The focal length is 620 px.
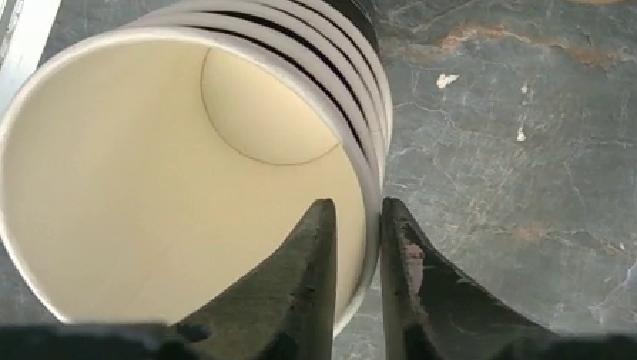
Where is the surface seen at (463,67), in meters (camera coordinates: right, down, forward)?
(0.070, -0.055, 0.291)

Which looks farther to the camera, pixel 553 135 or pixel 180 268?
pixel 553 135

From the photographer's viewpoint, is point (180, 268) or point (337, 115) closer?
point (337, 115)

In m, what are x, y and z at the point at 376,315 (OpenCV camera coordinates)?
(0.035, 0.078, 0.364)

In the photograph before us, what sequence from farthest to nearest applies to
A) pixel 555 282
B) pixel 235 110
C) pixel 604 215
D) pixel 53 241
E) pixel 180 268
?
pixel 555 282 → pixel 604 215 → pixel 235 110 → pixel 180 268 → pixel 53 241

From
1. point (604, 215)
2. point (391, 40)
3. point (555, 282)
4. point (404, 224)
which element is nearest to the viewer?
point (404, 224)

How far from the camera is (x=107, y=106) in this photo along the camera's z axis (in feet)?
0.573

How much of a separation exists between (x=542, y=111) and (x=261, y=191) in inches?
6.02

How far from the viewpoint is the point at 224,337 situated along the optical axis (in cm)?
7.4

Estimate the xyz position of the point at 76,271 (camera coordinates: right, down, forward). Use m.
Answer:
(-0.064, 0.024, 0.169)

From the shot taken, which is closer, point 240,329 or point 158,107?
point 240,329

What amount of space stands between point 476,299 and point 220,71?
0.152m

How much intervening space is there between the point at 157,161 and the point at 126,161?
0.015 m

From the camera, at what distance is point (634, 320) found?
33.9cm

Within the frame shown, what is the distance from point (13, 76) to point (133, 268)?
0.211 metres

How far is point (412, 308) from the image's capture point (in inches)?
3.32

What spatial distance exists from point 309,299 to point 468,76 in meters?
0.226

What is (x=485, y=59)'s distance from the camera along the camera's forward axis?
11.32 inches

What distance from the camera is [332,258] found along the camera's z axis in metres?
0.124

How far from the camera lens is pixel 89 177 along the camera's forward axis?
17.7 cm

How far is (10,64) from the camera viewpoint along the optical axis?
0.344 m

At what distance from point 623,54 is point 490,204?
0.326 feet

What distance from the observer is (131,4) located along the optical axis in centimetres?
30.4
